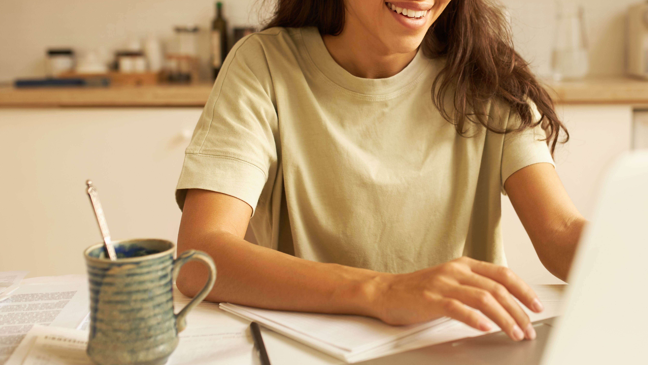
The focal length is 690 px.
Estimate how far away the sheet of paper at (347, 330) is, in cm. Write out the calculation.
Edge pixels: (220, 306), (446, 320)
True size ≈ 24.5 cm
Size in the image = √((446 − 220)² + (320 − 306)²) = 226 px
Depth = focal length × true size / size in the image = 690 × 24.5 / 226 = 74.8 cm
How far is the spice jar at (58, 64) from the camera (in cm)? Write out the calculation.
Edge pixels: (45, 62), (74, 62)
True size ≈ 11.4 cm
Size in the image = 74 − 45 = 29 px
Depth = focal length × true size / size in the image = 690 × 11.4 / 29 = 271.2 cm
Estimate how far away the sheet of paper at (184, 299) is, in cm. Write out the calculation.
Edge pixels: (173, 307), (219, 303)
True size ≈ 5.7 cm
Size in the image = √((219 − 173)² + (307 − 303)²) = 46 px
Depth = focal length × true size / size in the image = 690 × 5.7 / 46 = 85.5 cm
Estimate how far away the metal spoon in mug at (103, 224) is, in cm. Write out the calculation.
Edge pixels: (87, 179), (114, 260)
True size ≈ 8.2 cm
Size in the image = √((114 − 87)² + (260 − 179)²) = 85 px
Depth = focal length × true size / size in the image = 690 × 8.2 / 85 = 66.6 cm
